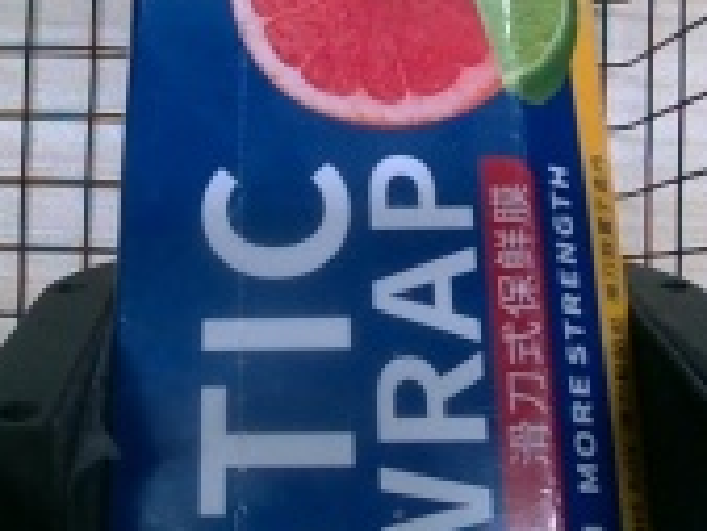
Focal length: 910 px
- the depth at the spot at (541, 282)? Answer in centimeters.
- Maybe 7.9 centimeters.
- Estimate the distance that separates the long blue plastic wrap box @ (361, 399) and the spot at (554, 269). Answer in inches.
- Somewhere around 0.8 inches.
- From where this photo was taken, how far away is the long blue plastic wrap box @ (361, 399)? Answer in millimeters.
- I'd estimate 74 millimeters.
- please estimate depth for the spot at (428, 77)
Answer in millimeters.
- Estimated at 82 millimeters.
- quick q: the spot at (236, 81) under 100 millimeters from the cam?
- yes
